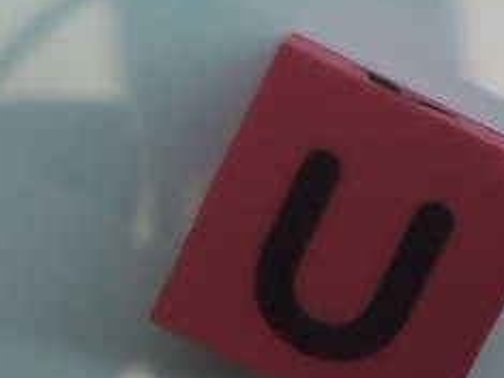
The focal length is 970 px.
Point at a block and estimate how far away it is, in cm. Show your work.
Pixel: (359, 239)
Edge pixels: (217, 174), (501, 315)
Span in pixels = √((501 - 217)² + (315 - 174)²) = 317 px
True span ≈ 5.1 cm
Depth = focal length × true span / span in pixels = 970 × 5.1 / 317 = 15.6 cm
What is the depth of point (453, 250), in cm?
15.6
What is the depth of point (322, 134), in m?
0.157
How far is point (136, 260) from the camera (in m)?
0.214
